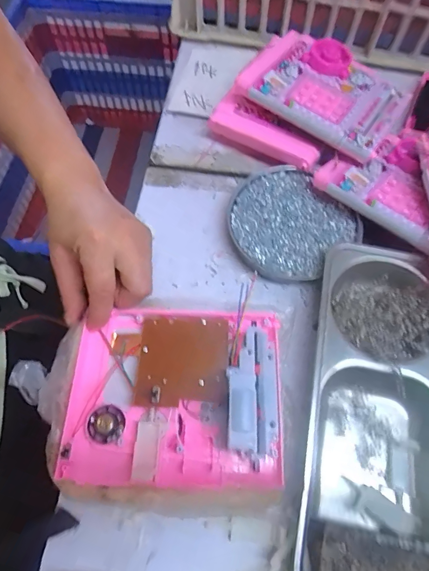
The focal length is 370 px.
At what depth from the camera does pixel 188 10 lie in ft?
1.644

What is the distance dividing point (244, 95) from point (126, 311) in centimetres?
26.6

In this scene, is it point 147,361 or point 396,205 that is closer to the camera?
point 147,361

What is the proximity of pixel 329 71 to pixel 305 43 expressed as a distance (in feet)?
0.137

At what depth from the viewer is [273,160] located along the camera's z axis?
0.415 m

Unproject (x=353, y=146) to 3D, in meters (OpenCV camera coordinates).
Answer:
(0.140, -0.140, 0.370)

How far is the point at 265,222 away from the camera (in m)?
0.392

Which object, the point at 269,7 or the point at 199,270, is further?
the point at 269,7

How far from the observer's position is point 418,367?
307 mm

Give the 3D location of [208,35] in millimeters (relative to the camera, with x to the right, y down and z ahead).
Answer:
(-9, -355, 524)

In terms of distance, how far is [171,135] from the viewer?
1.475ft

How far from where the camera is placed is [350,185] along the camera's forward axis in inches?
14.45

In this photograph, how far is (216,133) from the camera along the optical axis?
43.1cm

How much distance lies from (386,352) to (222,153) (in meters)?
0.281

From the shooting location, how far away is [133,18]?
1.042 meters

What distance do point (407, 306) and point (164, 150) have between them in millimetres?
316

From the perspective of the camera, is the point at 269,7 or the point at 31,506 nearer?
the point at 31,506

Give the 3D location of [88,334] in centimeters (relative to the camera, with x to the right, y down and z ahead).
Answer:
(-10.8, 4.2, 31.9)

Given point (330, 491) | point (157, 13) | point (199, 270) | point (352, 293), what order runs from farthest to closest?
point (157, 13)
point (199, 270)
point (352, 293)
point (330, 491)

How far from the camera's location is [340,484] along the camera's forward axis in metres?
0.303

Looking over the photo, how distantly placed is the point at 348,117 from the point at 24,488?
50.6 cm

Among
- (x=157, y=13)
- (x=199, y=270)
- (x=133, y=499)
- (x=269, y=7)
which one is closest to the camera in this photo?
(x=133, y=499)

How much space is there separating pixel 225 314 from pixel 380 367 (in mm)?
138
